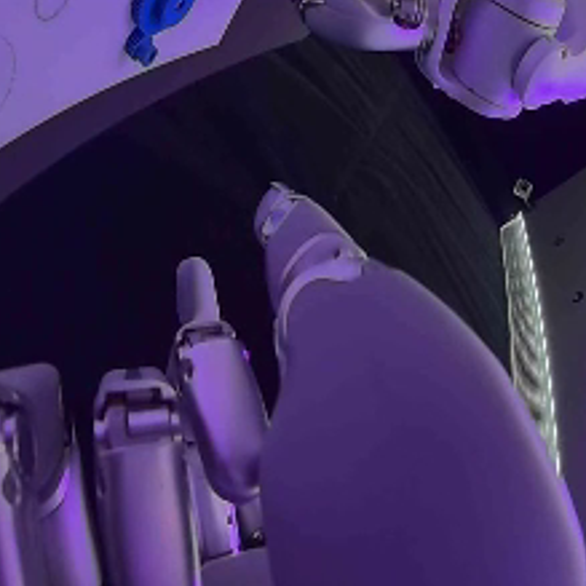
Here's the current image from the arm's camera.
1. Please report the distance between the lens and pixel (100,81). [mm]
About 257 millimetres.
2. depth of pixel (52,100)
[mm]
About 218 millimetres.
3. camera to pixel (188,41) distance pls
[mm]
About 339 millimetres.
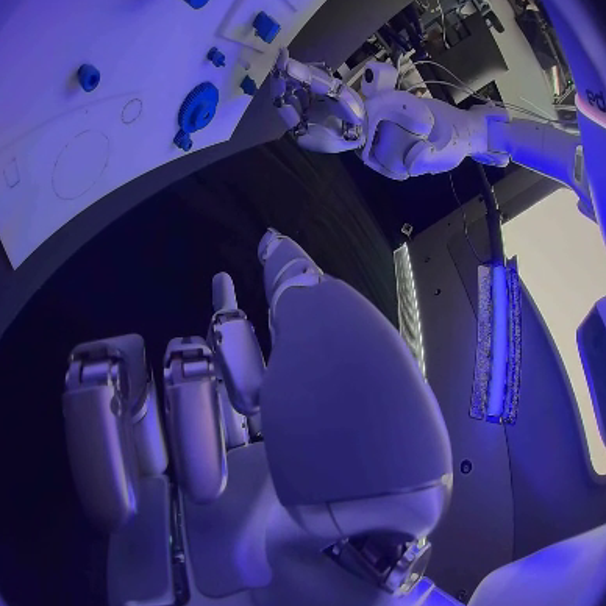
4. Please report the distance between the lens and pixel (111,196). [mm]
About 182 millimetres.
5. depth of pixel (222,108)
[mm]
About 266 millimetres.
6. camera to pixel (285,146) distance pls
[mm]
About 1393 millimetres.
